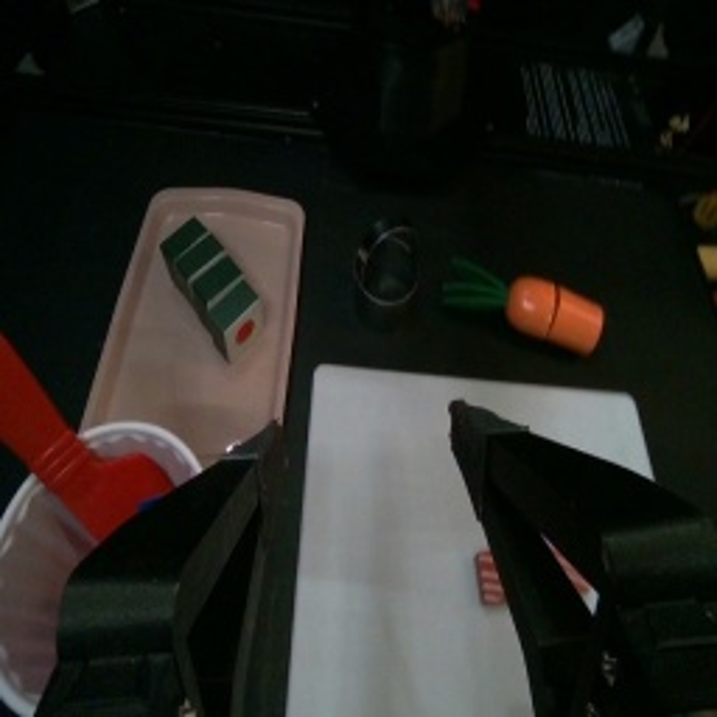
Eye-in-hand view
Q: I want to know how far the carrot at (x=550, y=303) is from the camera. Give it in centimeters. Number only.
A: 36.2
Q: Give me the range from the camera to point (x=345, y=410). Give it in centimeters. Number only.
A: 34.5
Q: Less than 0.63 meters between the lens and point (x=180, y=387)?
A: yes
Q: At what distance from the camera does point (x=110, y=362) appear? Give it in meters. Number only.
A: 0.344
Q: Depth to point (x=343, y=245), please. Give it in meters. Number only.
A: 0.417
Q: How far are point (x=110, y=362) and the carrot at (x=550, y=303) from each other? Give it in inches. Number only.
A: 14.0
